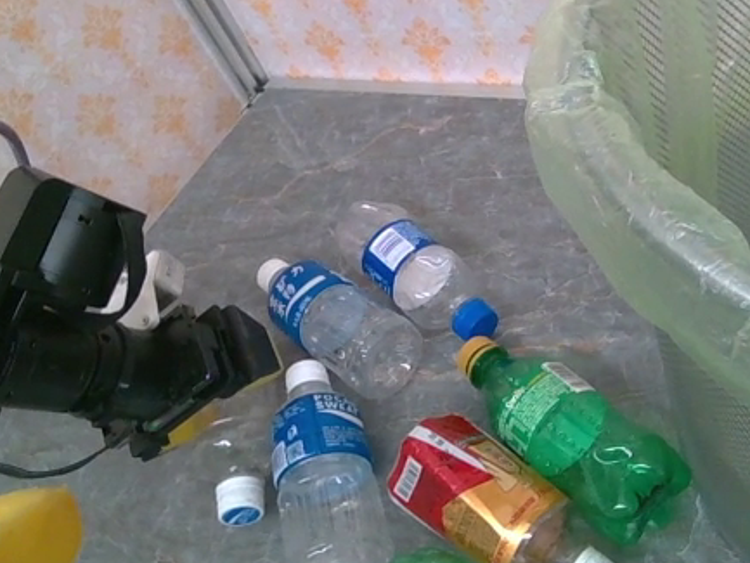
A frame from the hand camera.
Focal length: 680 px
For an observer opposite the camera and looking at it, does the green bottle at (615, 468) appear to the left of the Pocari Sweat bottle at (338, 550)?
Answer:
Yes.
A vertical line sweeps across the photo from right to left. Which does it reach last, the green bottle at (615, 468) or the Pocari Sweat bottle at (338, 550)?
Answer:
The Pocari Sweat bottle.
